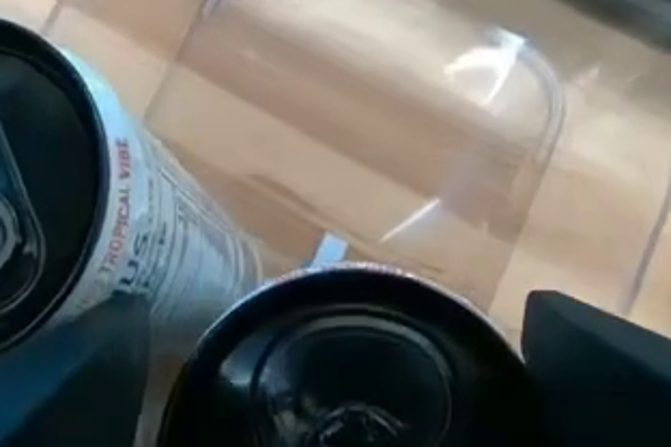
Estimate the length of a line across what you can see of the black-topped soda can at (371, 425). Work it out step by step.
Actual span ~ 5.5 cm
Edge pixels: (162, 425), (540, 425)
Span in pixels = 540 - 162 = 378 px
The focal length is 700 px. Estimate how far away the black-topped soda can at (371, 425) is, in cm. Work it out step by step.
Distance = focal length * actual span / span in pixels = 700 * 5.5 / 378 = 10.2 cm
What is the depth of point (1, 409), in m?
0.068
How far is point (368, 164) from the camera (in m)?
0.270
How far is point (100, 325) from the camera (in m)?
0.091
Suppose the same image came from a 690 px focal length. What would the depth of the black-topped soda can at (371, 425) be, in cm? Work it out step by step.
Distance = focal length * actual span / span in pixels = 690 * 5.5 / 378 = 10.0 cm
